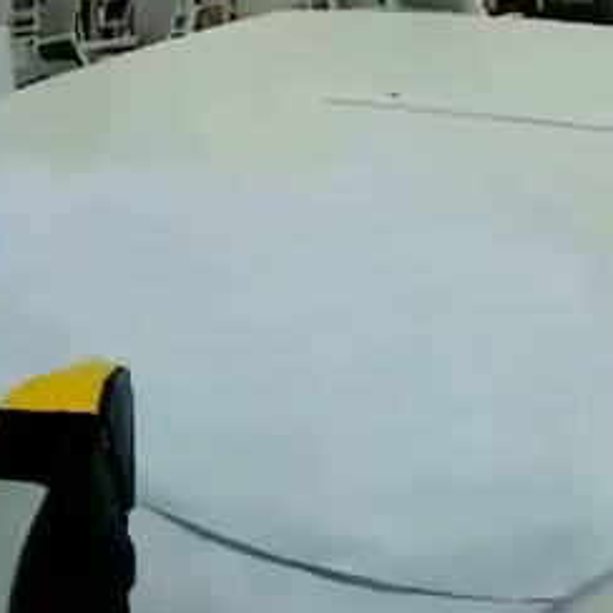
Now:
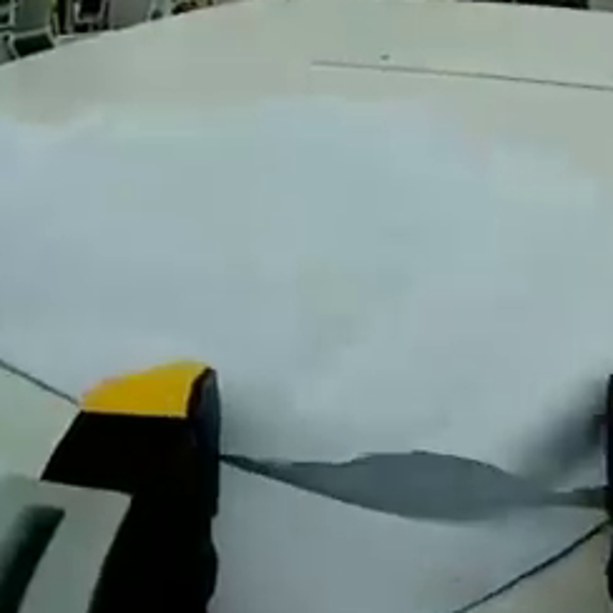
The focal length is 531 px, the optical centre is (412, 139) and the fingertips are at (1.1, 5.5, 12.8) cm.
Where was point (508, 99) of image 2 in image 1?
[519, 145]
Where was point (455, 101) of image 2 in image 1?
[465, 149]
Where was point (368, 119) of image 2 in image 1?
[376, 171]
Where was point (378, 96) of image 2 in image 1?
[391, 138]
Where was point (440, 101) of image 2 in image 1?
[450, 150]
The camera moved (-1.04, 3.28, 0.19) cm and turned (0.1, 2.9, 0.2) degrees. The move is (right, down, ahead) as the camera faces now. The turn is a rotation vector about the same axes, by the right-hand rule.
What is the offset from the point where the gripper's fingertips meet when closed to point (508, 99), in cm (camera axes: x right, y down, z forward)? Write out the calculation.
Same point in image 1: (519, 145)
Lens distortion: small
With the camera's turn undone = (519, 145) rotated by (-0.1, -2.9, -0.2) degrees = (491, 146)
Shift in y = 146 - 99 = 47 px
Pixels from centre = 146 - 139 = 7 px
Depth = (focal length · move down - pixels from centre · move ahead) / shift = (531 · 3.28 - 7 · 0.19) / 47 = (1741.68 - 1.33) / 47 = 1740.35 / 47 = 37.0 cm
Right of the camera ≈ 6.8 cm
Down from the camera ≈ -2.9 cm
Offset = (right, down, depth) - fingertips = (6.8, -2.9, 37.0) - (1.1, 5.5, 12.8) = (5.7, -8.4, 24.2) cm
Would closing now pinch that exact spot? no
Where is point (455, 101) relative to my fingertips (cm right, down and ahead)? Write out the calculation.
Same point in image 1: (465, 149)
Lens distortion: small
With the camera's turn undone = (465, 149) rotated by (-0.1, -2.9, -0.2) degrees = (438, 150)
Shift in y = 150 - 101 = 49 px
Pixels from centre = 150 - 139 = 11 px
Depth = (focal length · move down - pixels from centre · move ahead) / shift = (531 · 3.28 - 11 · 0.19) / 49 = (1741.68 - 2.09) / 49 = 1739.59 / 49 = 35.5 cm
Right of the camera = (x - centre x) · depth / focal length = (455 - 412) · 35.5 / 531 = 2.9 cm
Down from the camera = (y - centre y) · depth / focal length = (101 - 139) · 35.5 / 531 = -2.5 cm
Offset = (right, down, depth) - fingertips = (2.9, -2.5, 35.5) - (1.1, 5.5, 12.8) = (1.8, -8.0, 22.7) cm
Would closing now pinch that exact spot? no
